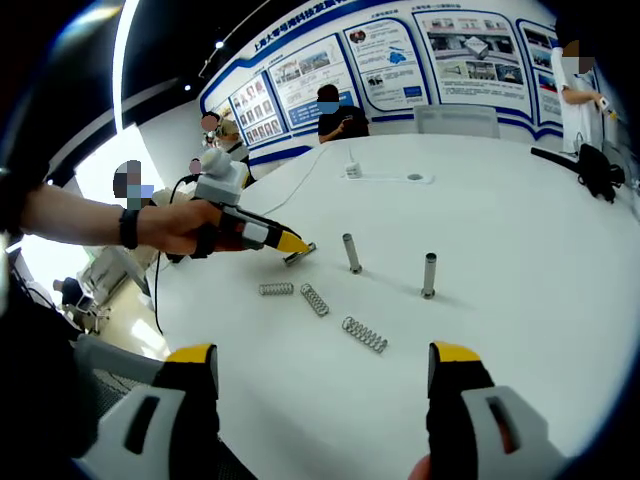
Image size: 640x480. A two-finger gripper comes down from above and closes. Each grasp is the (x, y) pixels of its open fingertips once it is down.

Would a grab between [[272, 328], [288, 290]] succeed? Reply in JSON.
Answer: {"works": false, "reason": "finger_hits_object"}

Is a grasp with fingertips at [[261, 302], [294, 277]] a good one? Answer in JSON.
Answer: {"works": false, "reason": "slips"}

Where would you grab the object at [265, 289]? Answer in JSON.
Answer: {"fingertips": [[270, 305], [280, 276]]}

